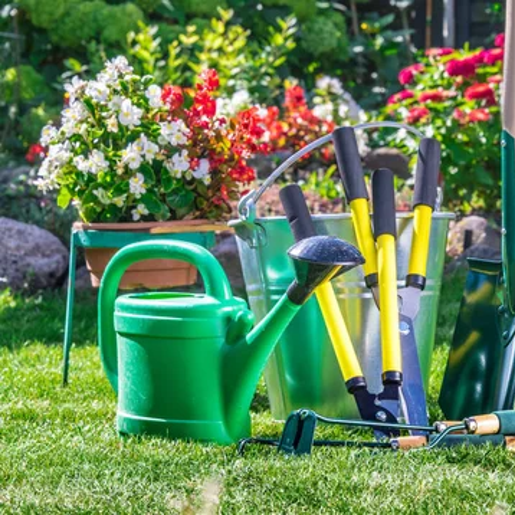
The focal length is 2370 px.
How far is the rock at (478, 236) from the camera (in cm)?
920.7
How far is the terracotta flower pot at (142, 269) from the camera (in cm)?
578.5
